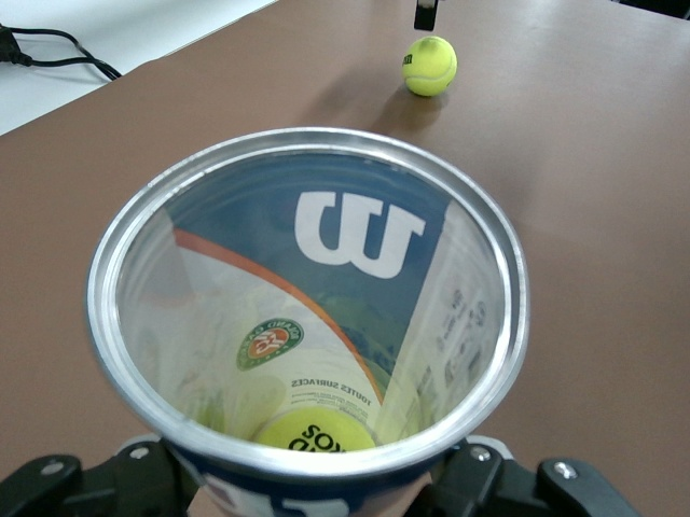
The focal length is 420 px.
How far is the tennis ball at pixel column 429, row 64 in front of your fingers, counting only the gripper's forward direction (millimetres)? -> 342
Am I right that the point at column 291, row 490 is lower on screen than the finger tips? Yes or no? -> Yes.
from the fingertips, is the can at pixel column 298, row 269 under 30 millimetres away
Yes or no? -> No.
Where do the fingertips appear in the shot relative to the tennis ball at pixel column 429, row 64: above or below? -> Below.
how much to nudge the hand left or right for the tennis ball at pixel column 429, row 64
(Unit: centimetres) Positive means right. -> 10.4
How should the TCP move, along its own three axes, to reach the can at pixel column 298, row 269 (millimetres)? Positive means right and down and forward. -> (-10, -59, 9)
